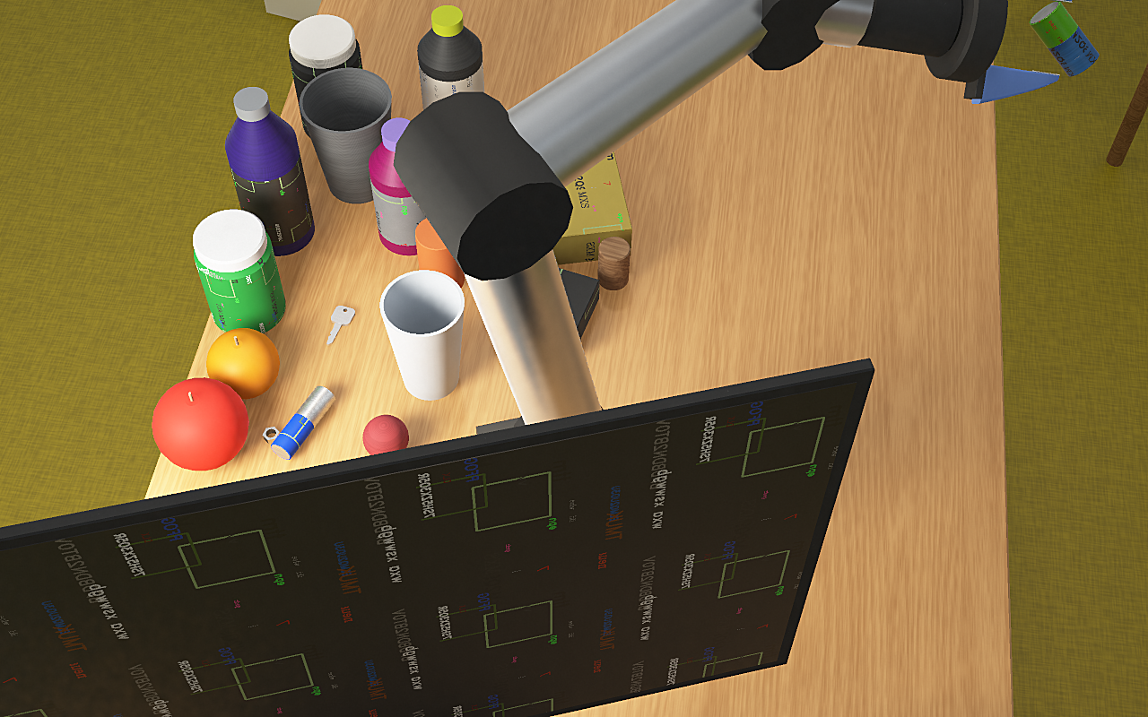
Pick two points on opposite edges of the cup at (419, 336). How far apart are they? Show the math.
Real span ≈ 6.5 cm
Edges: (392, 346), (462, 322)
Span in the image = sqrt((462 - 392)^2 + (346 - 322)^2) = 74 px
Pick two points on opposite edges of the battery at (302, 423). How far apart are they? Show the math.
Real span ≈ 7.4 cm
Edges: (278, 455), (328, 390)
Span in the image = sqrt((328 - 278)^2 + (455 - 390)^2) = 82 px
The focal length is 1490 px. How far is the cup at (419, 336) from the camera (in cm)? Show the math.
Depth = focal length * real span / span in the image = 1490 * 6.5 / 74 = 130.9 cm
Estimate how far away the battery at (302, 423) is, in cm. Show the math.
Depth = focal length * real span / span in the image = 1490 * 7.4 / 82 = 134.5 cm
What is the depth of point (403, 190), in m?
1.358
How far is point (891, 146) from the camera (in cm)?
152.2
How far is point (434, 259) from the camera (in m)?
1.360
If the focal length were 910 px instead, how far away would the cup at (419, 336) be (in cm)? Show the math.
Depth = focal length * real span / span in the image = 910 * 6.5 / 74 = 79.9 cm
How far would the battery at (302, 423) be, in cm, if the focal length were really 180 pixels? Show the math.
Depth = focal length * real span / span in the image = 180 * 7.4 / 82 = 16.2 cm
